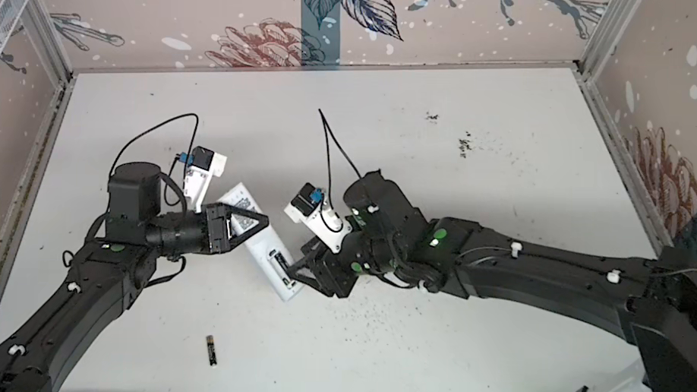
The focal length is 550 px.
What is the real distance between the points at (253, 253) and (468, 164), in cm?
50.2
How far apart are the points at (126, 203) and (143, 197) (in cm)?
2.2
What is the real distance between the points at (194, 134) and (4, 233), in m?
0.56
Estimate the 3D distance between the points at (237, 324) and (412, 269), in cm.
37.4
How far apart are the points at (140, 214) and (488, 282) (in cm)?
41.0
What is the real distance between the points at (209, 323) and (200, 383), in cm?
9.2
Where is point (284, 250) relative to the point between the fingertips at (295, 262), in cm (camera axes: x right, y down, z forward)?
-1.7, -2.0, -0.7
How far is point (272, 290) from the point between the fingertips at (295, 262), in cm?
5.2
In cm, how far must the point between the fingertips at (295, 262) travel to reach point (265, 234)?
6.5
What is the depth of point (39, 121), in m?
1.24
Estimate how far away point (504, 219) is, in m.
0.99
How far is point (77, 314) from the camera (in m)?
0.53
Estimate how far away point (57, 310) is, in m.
0.53
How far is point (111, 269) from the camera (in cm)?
60.9
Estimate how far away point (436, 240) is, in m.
0.63
